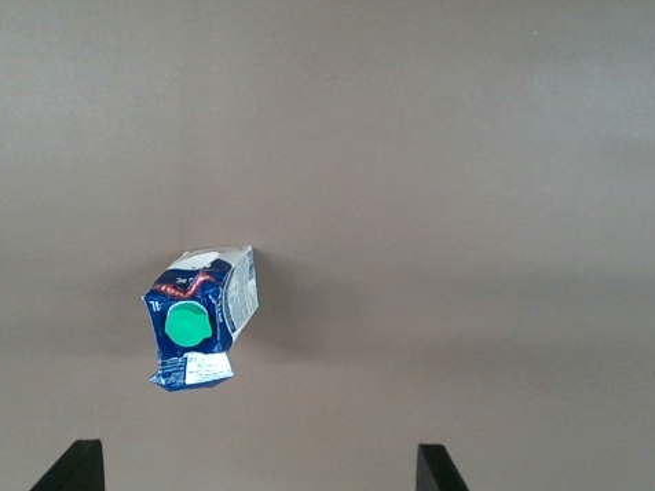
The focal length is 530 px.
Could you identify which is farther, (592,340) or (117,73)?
(592,340)

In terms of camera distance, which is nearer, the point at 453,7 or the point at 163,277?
the point at 163,277

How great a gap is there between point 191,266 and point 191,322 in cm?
9.6

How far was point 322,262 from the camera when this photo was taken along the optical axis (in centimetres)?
57.4

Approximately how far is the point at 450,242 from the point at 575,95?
193 mm

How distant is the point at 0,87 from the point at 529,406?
0.667 meters

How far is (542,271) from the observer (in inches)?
22.95

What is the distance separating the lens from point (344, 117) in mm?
551

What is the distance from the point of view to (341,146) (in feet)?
1.822

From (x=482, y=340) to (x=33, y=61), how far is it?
0.558 metres

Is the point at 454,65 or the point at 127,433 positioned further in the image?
the point at 127,433

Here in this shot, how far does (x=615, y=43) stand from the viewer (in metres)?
0.549

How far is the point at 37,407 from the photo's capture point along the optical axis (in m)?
0.590

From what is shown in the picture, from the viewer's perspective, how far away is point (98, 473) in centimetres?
14.4

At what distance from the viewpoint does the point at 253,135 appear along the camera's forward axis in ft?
1.806

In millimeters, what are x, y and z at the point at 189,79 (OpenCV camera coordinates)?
(-141, -169, 540)

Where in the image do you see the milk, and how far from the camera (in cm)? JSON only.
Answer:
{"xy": [197, 318], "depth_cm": 38.4}

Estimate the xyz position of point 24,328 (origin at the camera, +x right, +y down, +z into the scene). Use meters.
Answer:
(-0.340, 0.092, 0.575)
